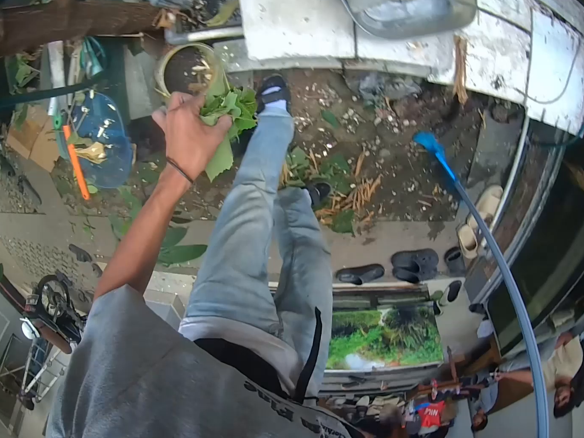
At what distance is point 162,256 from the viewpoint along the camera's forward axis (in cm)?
59.0

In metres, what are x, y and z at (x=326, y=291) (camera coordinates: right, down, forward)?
(0.093, 0.188, 0.662)

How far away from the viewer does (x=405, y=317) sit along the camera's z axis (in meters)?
1.328

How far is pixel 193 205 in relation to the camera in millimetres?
1284

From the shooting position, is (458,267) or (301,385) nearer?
(301,385)

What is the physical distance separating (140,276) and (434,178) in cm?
121.0

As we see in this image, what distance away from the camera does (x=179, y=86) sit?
2.339 ft

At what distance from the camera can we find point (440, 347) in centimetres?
113.9

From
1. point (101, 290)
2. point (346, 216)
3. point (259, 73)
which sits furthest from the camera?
point (346, 216)

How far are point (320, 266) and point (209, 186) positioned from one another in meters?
0.736

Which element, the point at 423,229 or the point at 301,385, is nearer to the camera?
the point at 301,385

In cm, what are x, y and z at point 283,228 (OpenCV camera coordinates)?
(-3.0, 3.2, 91.1)

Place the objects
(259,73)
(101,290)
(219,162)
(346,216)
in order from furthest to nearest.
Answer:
(346,216) > (259,73) > (219,162) > (101,290)

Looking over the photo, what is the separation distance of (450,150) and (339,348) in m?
1.088

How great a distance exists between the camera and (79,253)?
1595 millimetres

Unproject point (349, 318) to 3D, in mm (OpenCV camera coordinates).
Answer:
(322, 548, 1347)

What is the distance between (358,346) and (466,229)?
86.7 cm

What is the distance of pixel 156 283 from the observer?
1714mm

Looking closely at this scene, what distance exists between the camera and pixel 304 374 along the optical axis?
43.3 centimetres

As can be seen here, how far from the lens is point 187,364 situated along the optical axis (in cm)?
17.1

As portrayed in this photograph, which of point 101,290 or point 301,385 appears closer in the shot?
point 101,290

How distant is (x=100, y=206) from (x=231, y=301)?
4.657 ft

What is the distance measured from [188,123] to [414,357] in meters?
1.413
